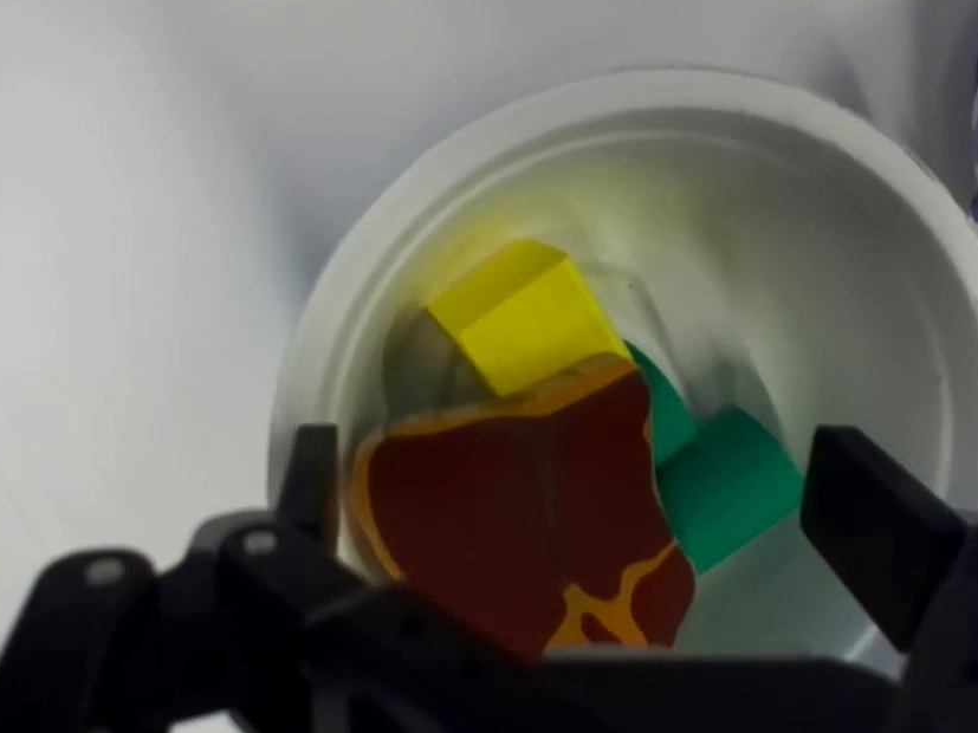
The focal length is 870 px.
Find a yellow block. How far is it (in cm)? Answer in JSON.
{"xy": [518, 313], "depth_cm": 19.3}
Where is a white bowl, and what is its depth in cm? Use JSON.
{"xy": [770, 242], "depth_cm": 19.9}
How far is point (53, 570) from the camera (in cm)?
10.8
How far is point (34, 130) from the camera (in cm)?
21.1
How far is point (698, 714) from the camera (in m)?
0.09
